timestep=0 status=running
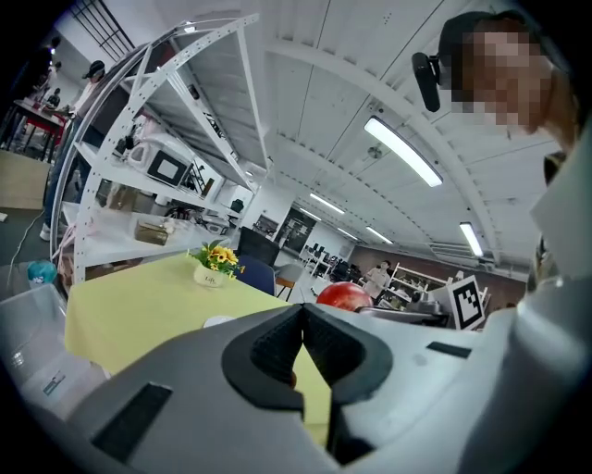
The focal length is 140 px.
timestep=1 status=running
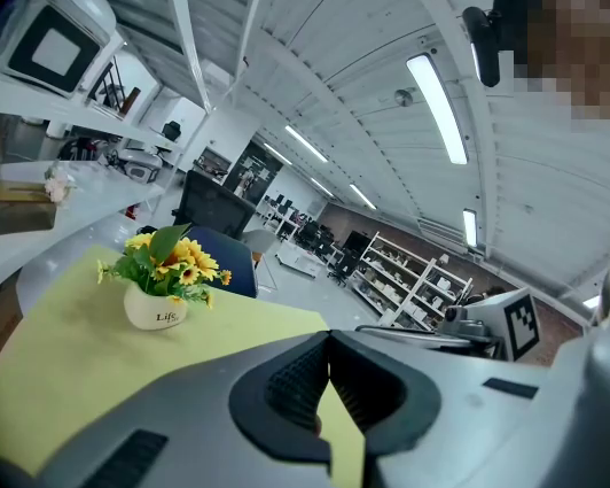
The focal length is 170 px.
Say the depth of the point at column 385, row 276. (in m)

3.97 metres

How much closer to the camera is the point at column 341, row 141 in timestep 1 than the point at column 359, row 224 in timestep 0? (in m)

1.31 metres

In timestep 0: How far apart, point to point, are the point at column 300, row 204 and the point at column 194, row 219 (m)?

3.58 metres

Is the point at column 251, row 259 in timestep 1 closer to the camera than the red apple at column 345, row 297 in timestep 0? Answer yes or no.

no

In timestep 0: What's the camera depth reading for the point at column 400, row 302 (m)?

3.15 metres

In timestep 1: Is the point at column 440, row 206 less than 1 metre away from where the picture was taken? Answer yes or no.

no

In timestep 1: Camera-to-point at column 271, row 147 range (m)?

4.04 metres

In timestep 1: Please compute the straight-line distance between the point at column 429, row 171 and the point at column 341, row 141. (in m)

1.81 metres

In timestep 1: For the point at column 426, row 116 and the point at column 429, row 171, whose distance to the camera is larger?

the point at column 429, row 171

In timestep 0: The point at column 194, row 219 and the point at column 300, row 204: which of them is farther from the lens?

the point at column 300, row 204

